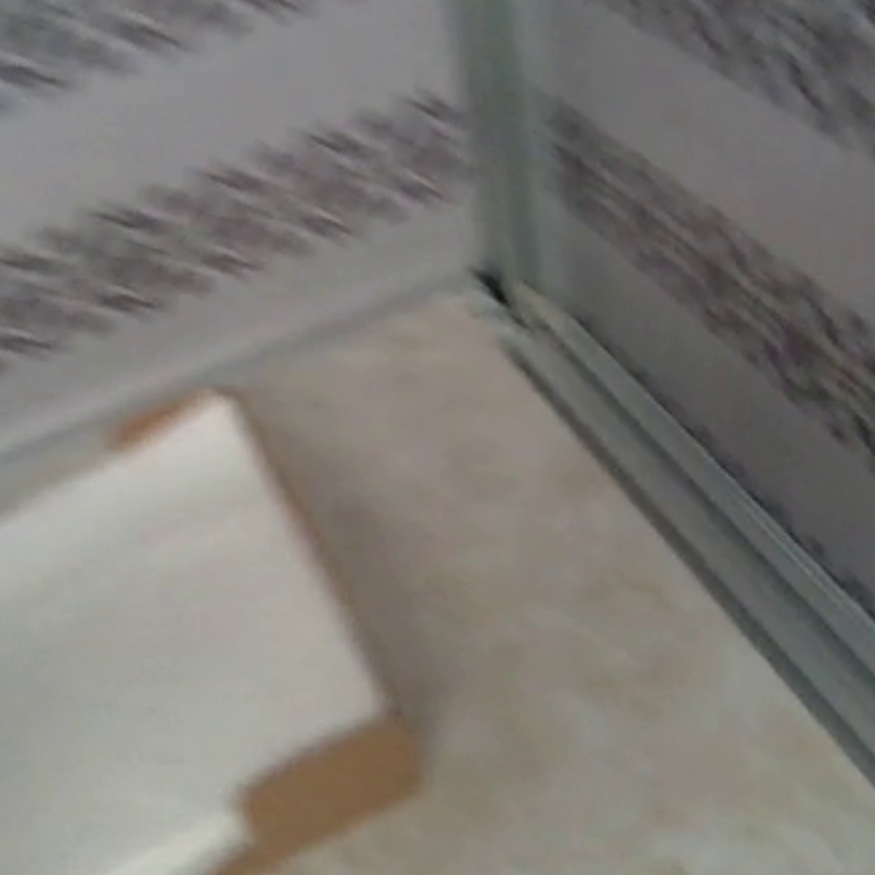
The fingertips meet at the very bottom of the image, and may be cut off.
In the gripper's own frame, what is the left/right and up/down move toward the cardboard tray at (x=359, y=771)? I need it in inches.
Left by 1.4 inches; down by 7.7 inches

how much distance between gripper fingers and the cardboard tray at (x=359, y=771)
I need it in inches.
Around 11.6 inches

